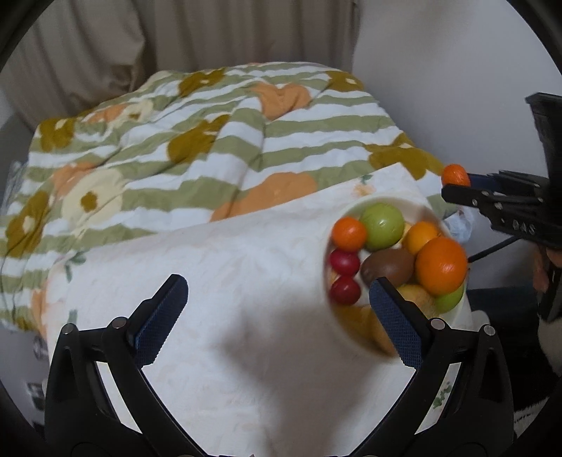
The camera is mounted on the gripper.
Question: What's nearer the camera in this picture, the surface at (158,166) or the surface at (352,319)?
Answer: the surface at (352,319)

Question: What's nearer the camera in this picture, the surface at (180,116) or the surface at (341,381)?
Answer: the surface at (341,381)

Question: What's nearer the camera in this picture, the surface at (359,102) or the surface at (217,210)?
Answer: the surface at (217,210)

Question: depth from camera for the surface at (169,311)
Give it in millimetres.
Answer: about 84 millimeters

Question: The surface at (352,319) is how far from the surface at (359,102)? Give it in millimetres.
Answer: about 761 millimeters

Question: I'd like to know the distance between the surface at (158,166) and the surface at (341,381). Give it in millimetres.
Answer: about 627 millimeters

Question: Distance between the surface at (217,210) and the surface at (180,116) please
Give it in millimetres.
Answer: about 464 millimeters

